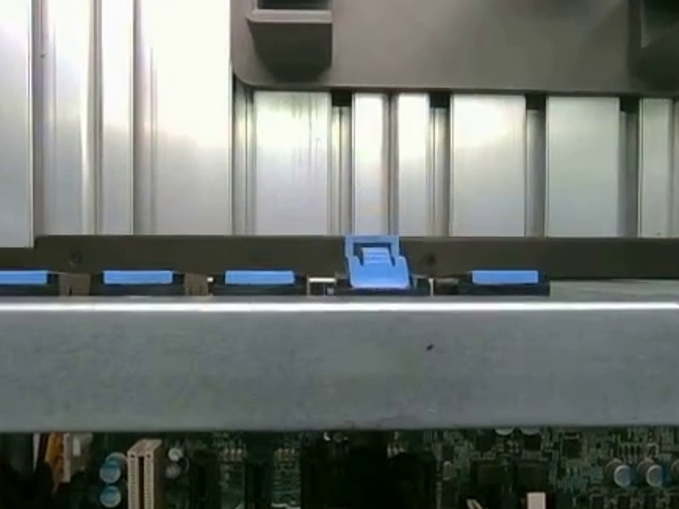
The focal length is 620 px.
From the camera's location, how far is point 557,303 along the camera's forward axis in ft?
0.273

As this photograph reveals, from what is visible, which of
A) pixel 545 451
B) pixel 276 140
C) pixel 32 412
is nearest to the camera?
pixel 32 412

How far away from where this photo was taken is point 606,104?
0.258 meters

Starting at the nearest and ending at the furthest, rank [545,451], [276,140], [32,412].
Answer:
1. [32,412]
2. [545,451]
3. [276,140]

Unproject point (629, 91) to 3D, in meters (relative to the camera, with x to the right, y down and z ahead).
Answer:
(0.121, -0.067, 0.256)

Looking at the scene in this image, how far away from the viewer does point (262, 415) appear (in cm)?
8.1

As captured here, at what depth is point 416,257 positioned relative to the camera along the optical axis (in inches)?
9.21

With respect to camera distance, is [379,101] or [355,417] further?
[379,101]

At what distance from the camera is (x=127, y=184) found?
25.1 centimetres

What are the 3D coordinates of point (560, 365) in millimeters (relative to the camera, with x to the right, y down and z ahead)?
(30, 15, 82)

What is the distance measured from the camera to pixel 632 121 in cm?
25.8

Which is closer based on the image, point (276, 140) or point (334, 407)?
point (334, 407)

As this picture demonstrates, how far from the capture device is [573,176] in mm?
256

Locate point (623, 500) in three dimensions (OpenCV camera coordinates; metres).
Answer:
(0.111, 0.096, 0.233)

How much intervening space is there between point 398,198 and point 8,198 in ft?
0.516

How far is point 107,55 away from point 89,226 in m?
0.070

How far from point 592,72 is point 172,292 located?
22.0 cm

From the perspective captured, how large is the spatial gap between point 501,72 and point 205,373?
0.212 meters

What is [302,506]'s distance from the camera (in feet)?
0.752

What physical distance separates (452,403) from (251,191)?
0.605 feet

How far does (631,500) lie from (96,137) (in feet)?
0.842

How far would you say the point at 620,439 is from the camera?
234 millimetres

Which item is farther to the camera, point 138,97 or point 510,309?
point 138,97
